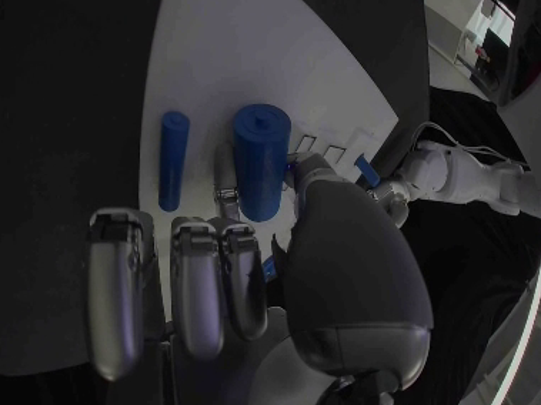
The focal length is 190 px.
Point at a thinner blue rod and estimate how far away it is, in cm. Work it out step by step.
Location: (173, 157)
Endpoints: (170, 211), (175, 112)
Apparent size = sqrt((175 - 170)^2 + (211 - 112)^2) = 99 px
Actual size ≈ 4.9 cm
Depth = focal length * actual size / apparent size = 190 * 4.9 / 99 = 9.4 cm
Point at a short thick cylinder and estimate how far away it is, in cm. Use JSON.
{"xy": [260, 160], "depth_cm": 11.0}
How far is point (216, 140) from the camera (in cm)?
12.0
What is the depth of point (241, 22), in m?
0.081
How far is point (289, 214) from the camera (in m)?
0.270
